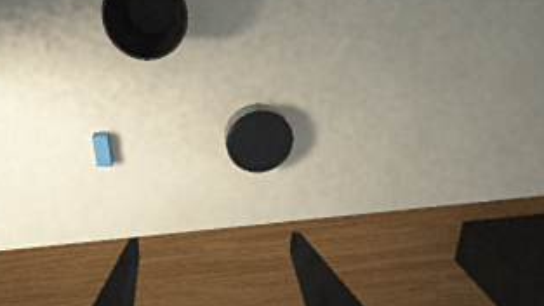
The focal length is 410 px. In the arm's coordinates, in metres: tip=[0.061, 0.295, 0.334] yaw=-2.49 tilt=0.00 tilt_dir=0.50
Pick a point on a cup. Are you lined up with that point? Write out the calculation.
Cup: at (145, 14)
Where the gripper would land: (195, 59)
Offset right in the image ≈ -0.058 m
Offset up in the image ≈ 0.051 m
Image right, in the arm's axes = (cos(yaw), sin(yaw)) = (cos(-2.49), sin(-2.49)) = (-0.795, -0.606)
Image up, in the arm's axes = (-sin(yaw), cos(yaw)) = (0.606, -0.795)
Move = offset right × image right + offset up × image up = -0.058 × (-0.795, -0.606) + 0.051 × (0.606, -0.795) = (0.077, -0.005) m
Goal = tip + move = (0.061, 0.295) + (0.077, -0.005) = (0.138, 0.290) m
Distance to move = √(0.077² + (-0.005)²) = 0.077 m
Lined up (within 0.02 m)? 0.077 ≥ 0.02, so no
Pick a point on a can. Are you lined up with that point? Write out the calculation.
Can: at (258, 138)
Where the gripper would land: (195, 59)
Offset right in the image ≈ 0.074 m
Offset up in the image ≈ -0.091 m
Image right, in the arm's axes = (cos(yaw), sin(yaw)) = (cos(-2.49), sin(-2.49)) = (-0.795, -0.606)
Image up, in the arm's axes = (-sin(yaw), cos(yaw)) = (0.606, -0.795)
Move = offset right × image right + offset up × image up = 0.074 × (-0.795, -0.606) + (-0.091) × (0.606, -0.795) = (-0.114, 0.028) m
Goal = tip + move = (0.061, 0.295) + (-0.114, 0.028) = (-0.053, 0.323) m
Distance to move = √((-0.114)² + 0.028²) = 0.117 m
Lined up (within 0.02 m)? 0.117 ≥ 0.02, so no
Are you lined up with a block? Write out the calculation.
Block: at (103, 148)
Where the gripper would land: (195, 59)
Offset right in the image ≈ -0.120 m
Offset up in the image ≈ -0.107 m
Image right, in the arm's axes = (cos(yaw), sin(yaw)) = (cos(-2.49), sin(-2.49)) = (-0.795, -0.606)
Image up, in the arm's axes = (-sin(yaw), cos(yaw)) = (0.606, -0.795)
Move = offset right × image right + offset up × image up = -0.120 × (-0.795, -0.606) + (-0.107) × (0.606, -0.795) = (0.031, 0.158) m
Goal = tip + move = (0.061, 0.295) + (0.031, 0.158) = (0.092, 0.453) m
Distance to move = √(0.031² + 0.158²) = 0.161 m
Lined up (within 0.02 m)? 0.161 ≥ 0.02, so no
